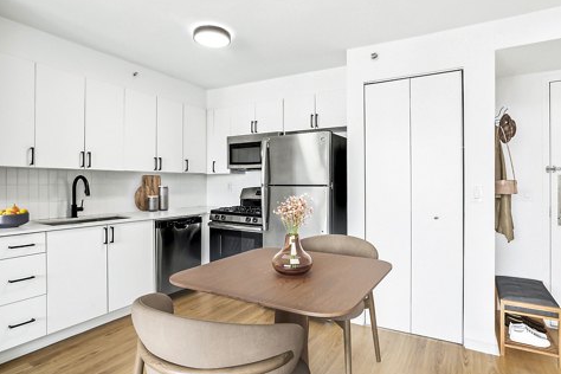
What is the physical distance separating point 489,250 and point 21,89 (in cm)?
385

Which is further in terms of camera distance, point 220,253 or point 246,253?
point 220,253

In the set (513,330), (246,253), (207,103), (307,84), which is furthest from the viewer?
(207,103)

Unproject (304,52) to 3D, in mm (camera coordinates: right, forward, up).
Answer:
(239, 3069, 1304)

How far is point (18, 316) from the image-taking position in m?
2.34

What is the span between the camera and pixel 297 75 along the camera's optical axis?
12.2 ft

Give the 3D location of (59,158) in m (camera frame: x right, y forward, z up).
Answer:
(-1.91, 2.82, 0.25)

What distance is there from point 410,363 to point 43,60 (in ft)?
12.3

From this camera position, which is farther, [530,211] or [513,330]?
[530,211]

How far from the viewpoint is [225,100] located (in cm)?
428

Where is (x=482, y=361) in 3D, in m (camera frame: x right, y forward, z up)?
(1.45, 2.26, -1.25)

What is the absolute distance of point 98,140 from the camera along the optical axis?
310 centimetres

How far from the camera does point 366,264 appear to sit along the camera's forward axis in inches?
65.8

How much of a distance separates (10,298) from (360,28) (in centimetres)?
329

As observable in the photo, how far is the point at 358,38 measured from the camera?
108 inches

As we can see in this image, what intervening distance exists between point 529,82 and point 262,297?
3.18 meters

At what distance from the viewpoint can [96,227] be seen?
9.21ft

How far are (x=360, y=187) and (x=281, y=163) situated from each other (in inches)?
32.4

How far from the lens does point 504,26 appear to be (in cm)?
234

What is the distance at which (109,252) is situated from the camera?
2.91 meters

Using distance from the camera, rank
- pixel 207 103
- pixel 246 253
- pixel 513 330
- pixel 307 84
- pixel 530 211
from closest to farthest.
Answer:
1. pixel 246 253
2. pixel 513 330
3. pixel 530 211
4. pixel 307 84
5. pixel 207 103

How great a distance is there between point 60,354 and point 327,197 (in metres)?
2.42

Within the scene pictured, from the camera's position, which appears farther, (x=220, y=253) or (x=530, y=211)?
(x=220, y=253)
